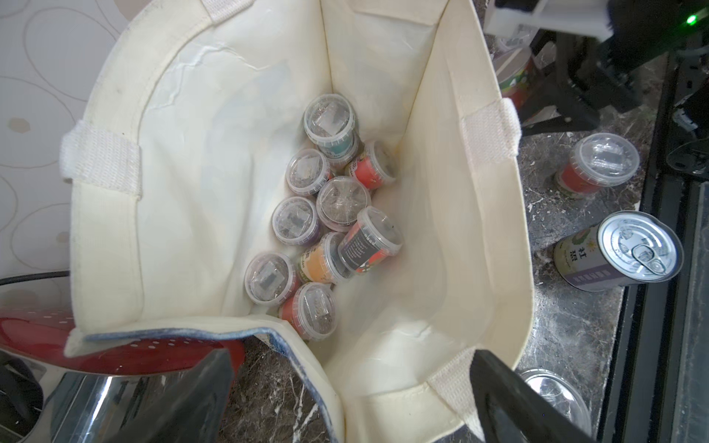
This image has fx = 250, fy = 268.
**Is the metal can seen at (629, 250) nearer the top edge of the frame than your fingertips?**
Yes.

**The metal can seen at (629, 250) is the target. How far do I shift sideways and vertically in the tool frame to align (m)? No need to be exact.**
You'd move 0.30 meters right and 0.06 meters down.

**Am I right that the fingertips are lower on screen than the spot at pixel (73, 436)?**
No.

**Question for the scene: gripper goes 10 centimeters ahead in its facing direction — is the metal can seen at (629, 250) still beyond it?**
yes

